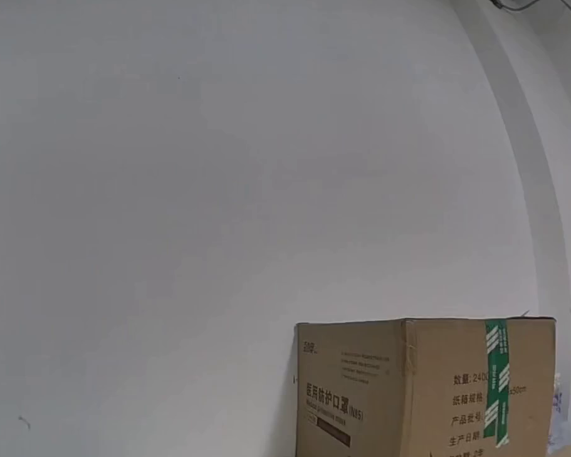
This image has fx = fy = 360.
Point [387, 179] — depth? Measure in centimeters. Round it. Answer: 147 centimeters
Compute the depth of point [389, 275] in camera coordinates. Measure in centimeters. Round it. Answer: 134 centimeters
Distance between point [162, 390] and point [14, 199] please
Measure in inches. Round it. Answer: 34 inches
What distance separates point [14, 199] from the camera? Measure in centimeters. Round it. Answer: 99 centimeters
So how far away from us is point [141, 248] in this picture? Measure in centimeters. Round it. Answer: 109 centimeters
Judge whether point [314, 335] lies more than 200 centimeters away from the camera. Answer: No
